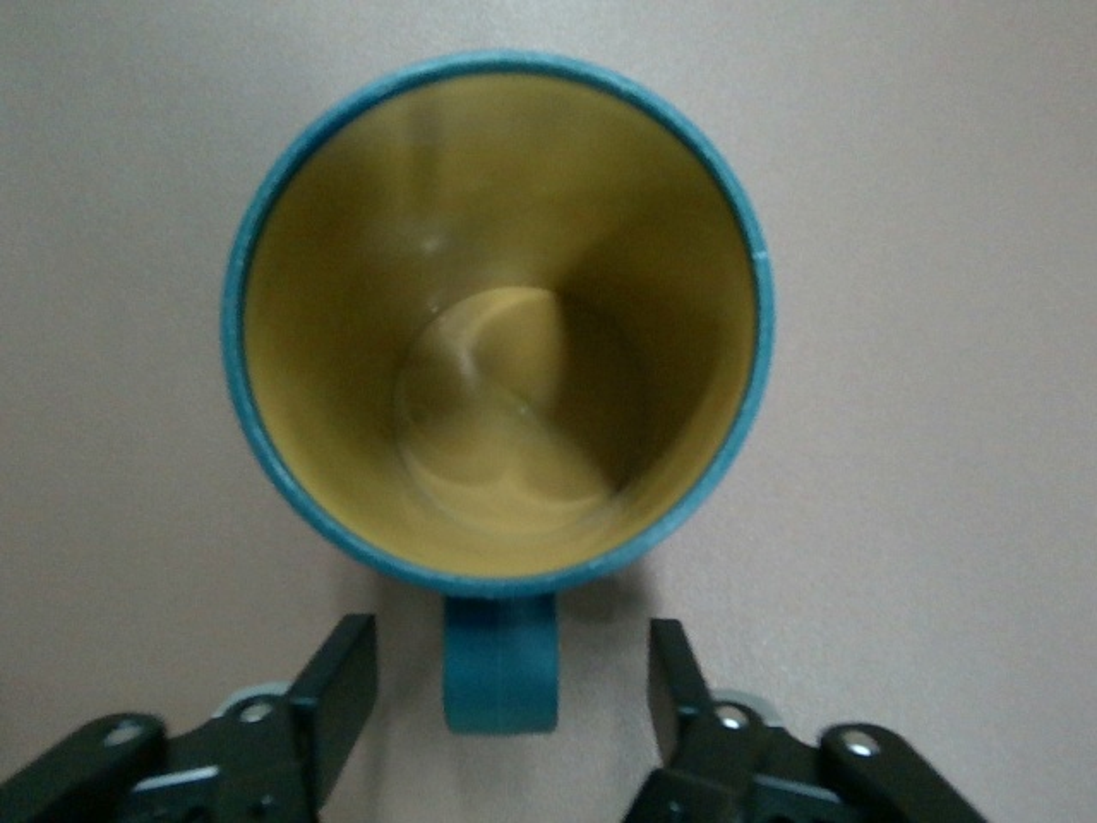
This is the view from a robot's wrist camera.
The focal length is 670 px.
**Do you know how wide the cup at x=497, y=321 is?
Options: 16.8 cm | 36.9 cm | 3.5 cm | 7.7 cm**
7.7 cm

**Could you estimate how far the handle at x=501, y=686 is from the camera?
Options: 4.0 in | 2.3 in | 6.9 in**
4.0 in

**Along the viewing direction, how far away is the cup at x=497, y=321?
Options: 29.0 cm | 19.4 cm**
19.4 cm

